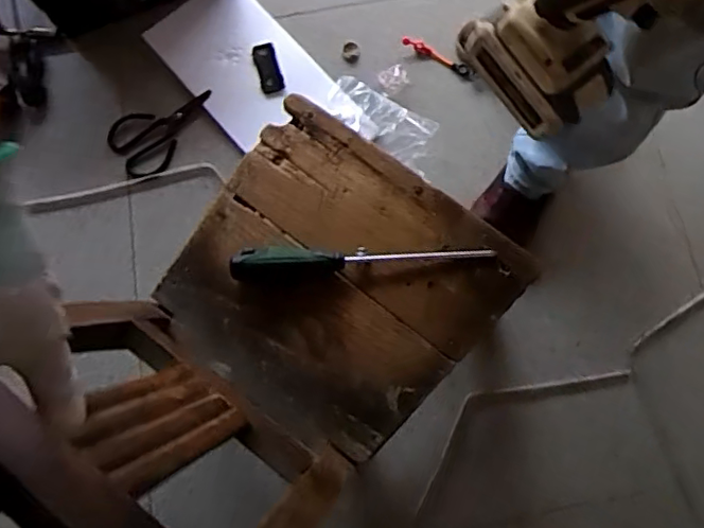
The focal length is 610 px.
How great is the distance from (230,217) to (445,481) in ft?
1.517

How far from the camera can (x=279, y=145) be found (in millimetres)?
652

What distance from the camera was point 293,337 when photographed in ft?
1.988

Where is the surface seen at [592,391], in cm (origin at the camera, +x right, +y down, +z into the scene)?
(33.1, 17.6, 83.5)

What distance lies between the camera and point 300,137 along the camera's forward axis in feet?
2.133

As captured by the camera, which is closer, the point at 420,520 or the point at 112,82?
the point at 420,520

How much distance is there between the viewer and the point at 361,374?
0.595 m

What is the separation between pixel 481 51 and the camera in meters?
0.502

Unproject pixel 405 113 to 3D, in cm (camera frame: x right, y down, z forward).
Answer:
(7.5, -20.9, 83.8)

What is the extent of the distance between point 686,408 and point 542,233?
1.025 ft

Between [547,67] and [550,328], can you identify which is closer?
[547,67]

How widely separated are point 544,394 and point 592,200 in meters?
0.310

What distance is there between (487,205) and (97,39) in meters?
0.633

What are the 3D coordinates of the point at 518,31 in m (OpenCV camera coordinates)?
(0.130, -0.181, 0.460)

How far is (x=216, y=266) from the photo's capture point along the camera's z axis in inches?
24.80

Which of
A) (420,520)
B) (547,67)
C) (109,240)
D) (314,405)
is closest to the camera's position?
(547,67)

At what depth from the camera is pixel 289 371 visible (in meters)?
0.600

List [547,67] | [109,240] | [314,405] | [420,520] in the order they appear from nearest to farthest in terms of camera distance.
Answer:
[547,67] → [314,405] → [420,520] → [109,240]

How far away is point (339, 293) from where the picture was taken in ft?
1.992

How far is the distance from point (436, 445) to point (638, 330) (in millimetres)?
323

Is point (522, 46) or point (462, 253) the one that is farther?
point (462, 253)

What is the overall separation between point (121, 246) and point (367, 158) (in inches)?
18.44

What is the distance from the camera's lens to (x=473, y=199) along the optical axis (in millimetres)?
900
